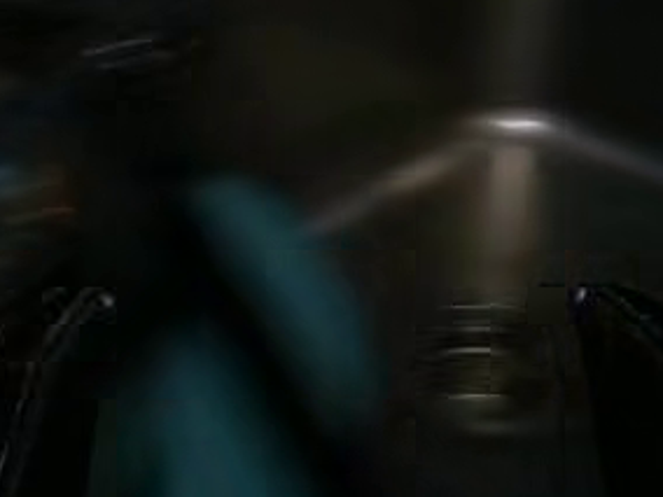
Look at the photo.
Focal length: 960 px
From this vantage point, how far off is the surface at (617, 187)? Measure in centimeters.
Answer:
64.8 cm
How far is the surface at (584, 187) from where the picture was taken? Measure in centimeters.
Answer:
65.3 cm
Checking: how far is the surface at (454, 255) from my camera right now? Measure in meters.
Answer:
0.607 m
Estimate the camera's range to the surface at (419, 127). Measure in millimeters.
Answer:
659 mm
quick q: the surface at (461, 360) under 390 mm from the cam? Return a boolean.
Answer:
false
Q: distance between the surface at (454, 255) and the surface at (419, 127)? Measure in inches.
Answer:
4.1 in
